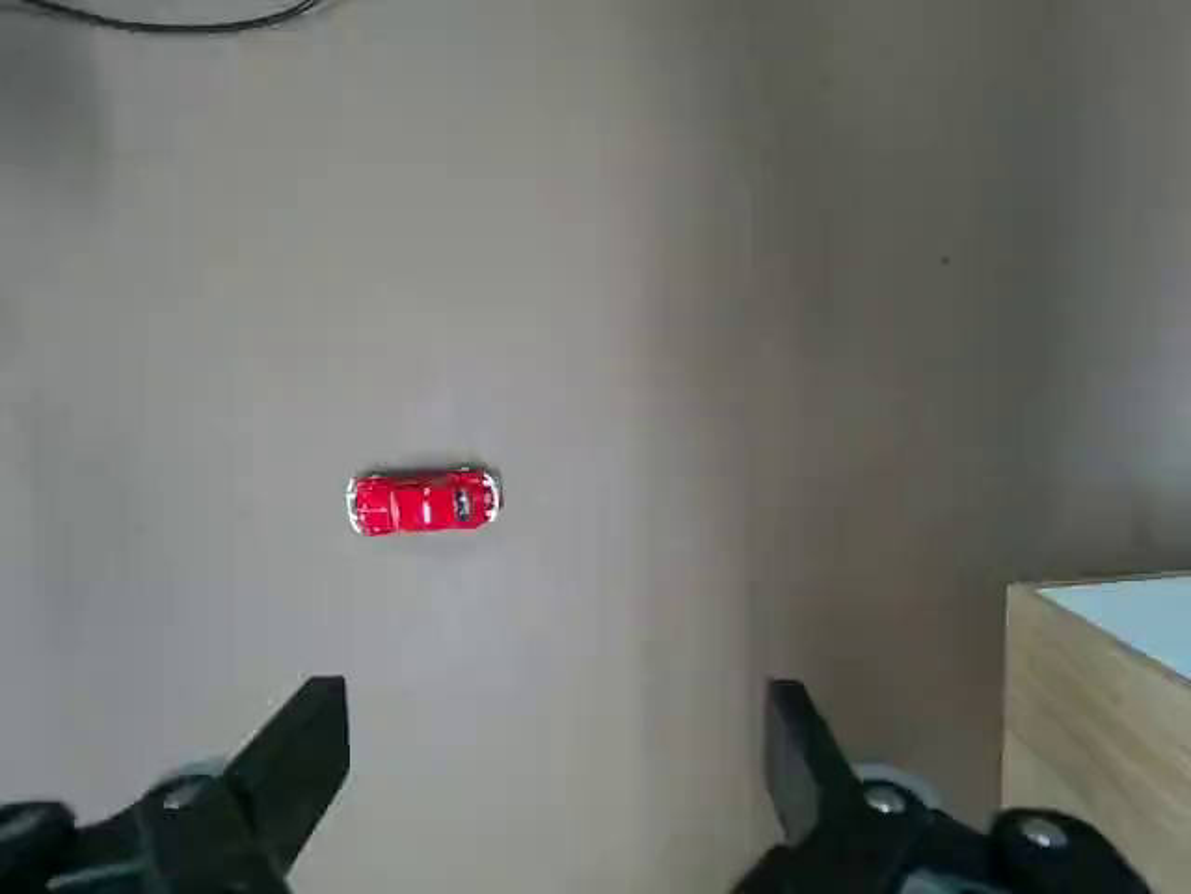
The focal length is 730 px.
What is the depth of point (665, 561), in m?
0.581
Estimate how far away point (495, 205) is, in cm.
53.2
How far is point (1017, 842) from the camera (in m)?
0.088
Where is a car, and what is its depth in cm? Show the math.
Position in the image: (423, 505)
Edge pixels: (346, 505), (499, 495)
Size in pixels = √((499 - 346)² + (505 - 495)²) = 153 px
Physical size ≈ 11.8 cm
Distance from the camera = focal length · physical size / size in pixels = 730 · 11.8 / 153 = 56.3 cm
